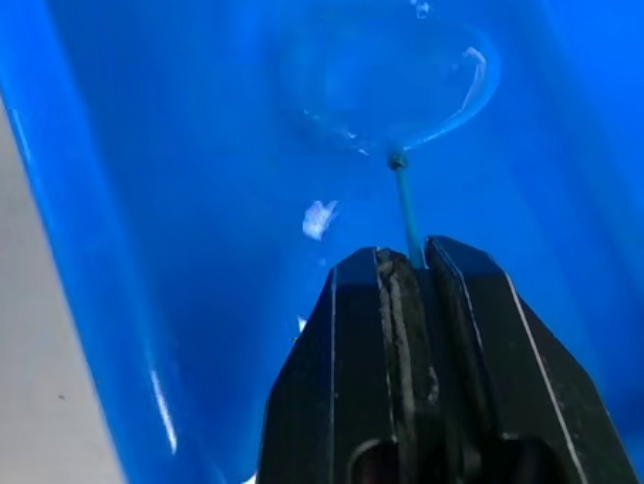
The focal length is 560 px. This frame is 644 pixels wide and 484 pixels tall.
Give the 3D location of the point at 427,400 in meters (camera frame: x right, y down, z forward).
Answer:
(0.012, 0.017, 0.061)

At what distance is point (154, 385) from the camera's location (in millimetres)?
85

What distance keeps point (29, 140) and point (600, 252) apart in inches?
6.47

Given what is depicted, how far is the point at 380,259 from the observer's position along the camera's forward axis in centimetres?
8.0

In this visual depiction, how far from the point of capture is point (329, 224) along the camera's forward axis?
5.64 inches

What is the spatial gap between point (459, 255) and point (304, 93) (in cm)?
8.9

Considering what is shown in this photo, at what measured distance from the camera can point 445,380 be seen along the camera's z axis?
2.54 inches

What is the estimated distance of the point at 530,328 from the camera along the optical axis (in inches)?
2.56

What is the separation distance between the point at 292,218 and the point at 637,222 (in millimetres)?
118

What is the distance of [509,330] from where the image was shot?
64 mm

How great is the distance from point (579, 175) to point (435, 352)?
0.14 metres

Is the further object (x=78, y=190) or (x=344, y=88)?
(x=344, y=88)

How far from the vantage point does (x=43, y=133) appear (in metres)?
0.09

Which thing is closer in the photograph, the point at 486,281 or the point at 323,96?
the point at 486,281

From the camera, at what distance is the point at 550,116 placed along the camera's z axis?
18.1 cm

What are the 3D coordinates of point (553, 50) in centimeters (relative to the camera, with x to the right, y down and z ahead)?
(8.0, -6.6, 18.2)

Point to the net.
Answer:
[385, 80]
